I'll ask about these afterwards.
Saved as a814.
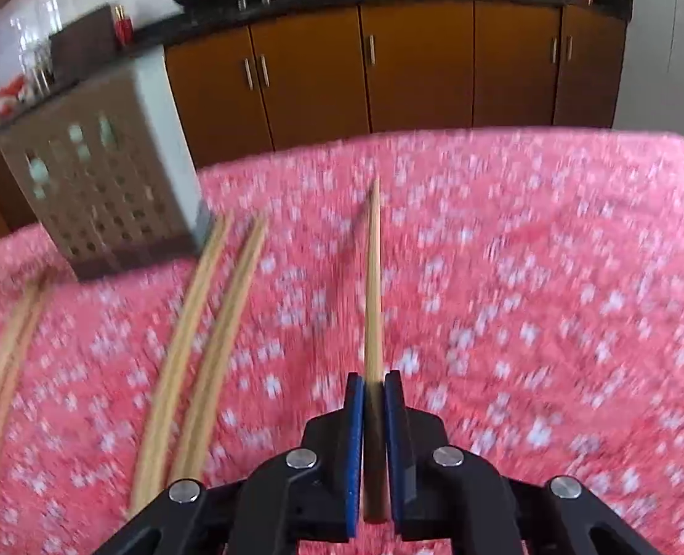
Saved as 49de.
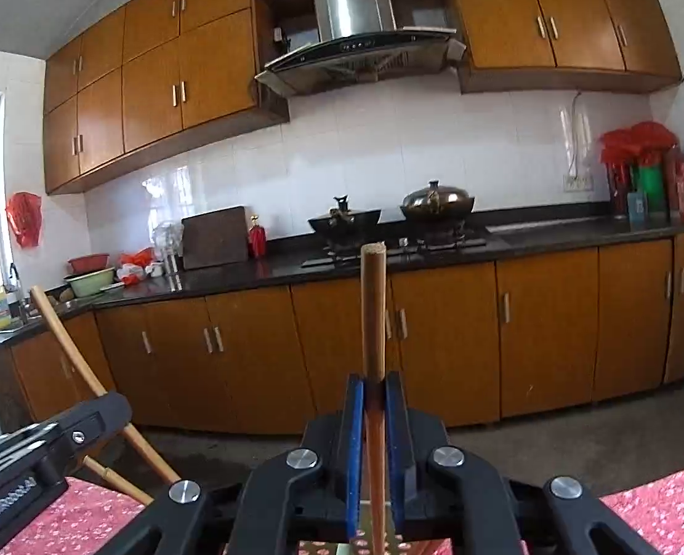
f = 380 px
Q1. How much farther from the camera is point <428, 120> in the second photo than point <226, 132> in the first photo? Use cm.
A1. 41

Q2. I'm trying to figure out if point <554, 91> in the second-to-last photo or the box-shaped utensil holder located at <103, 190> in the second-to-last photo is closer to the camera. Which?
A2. box-shaped utensil holder located at <103, 190> in the second-to-last photo

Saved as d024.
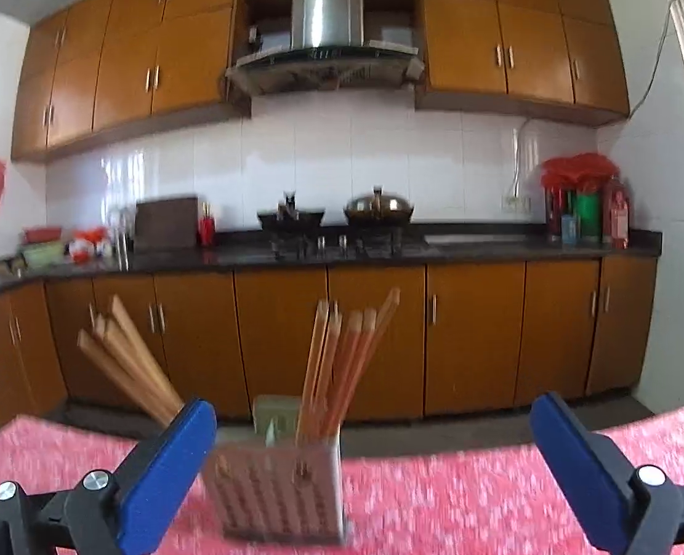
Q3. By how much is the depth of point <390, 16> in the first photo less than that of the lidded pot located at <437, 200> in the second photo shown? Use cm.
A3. 36

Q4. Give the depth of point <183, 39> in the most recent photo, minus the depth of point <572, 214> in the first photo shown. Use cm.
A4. 127

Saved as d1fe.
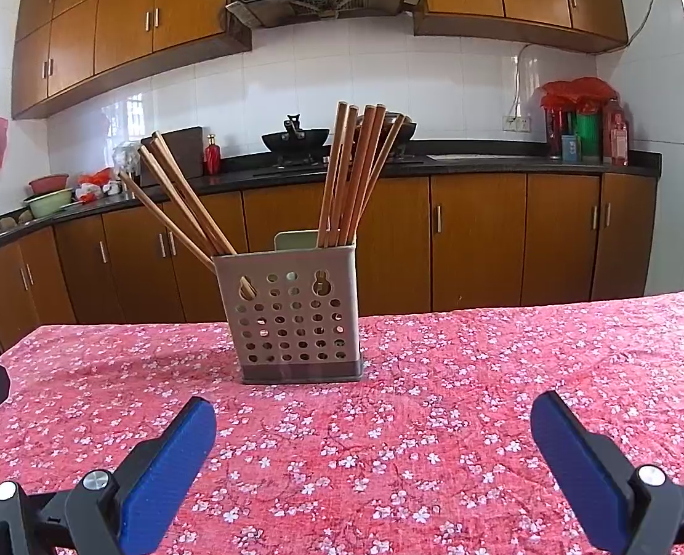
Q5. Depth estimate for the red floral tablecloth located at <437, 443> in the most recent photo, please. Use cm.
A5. 28

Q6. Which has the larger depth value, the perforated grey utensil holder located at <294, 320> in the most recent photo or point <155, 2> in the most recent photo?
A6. point <155, 2> in the most recent photo

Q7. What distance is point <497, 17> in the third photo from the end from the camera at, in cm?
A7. 124

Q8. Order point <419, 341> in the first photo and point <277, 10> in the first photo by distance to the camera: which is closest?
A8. point <419, 341> in the first photo

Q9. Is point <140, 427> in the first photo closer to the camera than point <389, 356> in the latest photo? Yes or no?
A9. yes

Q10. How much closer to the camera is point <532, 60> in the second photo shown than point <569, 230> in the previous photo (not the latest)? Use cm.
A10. 40

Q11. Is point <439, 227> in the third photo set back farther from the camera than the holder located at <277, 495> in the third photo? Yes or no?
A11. yes

